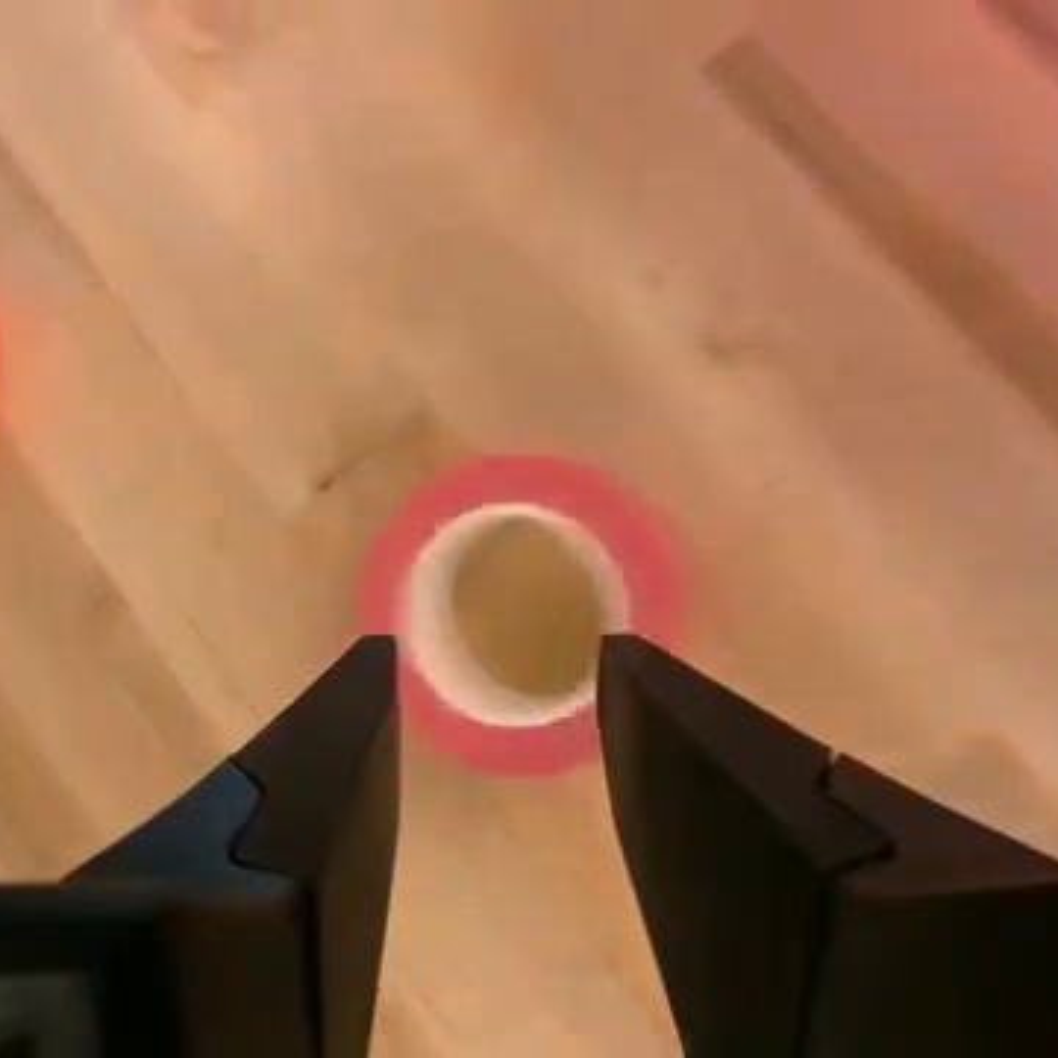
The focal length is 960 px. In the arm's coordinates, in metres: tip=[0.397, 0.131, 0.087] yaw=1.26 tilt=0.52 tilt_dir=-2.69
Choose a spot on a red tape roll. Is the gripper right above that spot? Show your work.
Red tape roll: at (506, 615)
Spot straight below the gripper: (643, 622)
Offset right in the image ≈ -0.028 m
Offset up in the image ≈ 0.000 m
Image right, in the arm's axes = (cos(yaw), sin(yaw)) = (cos(1.26), sin(1.26)) = (0.306, 0.952)
Image up, in the arm's axes = (-sin(yaw), cos(yaw)) = (-0.952, 0.306)
Move = offset right × image right + offset up × image up = -0.028 × (0.306, 0.952) + 0.000 × (-0.952, 0.306) = (-0.009, -0.027) m
Goal = tip + move = (0.397, 0.131) + (-0.009, -0.027) = (0.388, 0.104) m
Length of the move = √((-0.009)² + (-0.027)²) = 0.028 m
Lined up (within 0.02 m)? 0.028 ≥ 0.02, so no
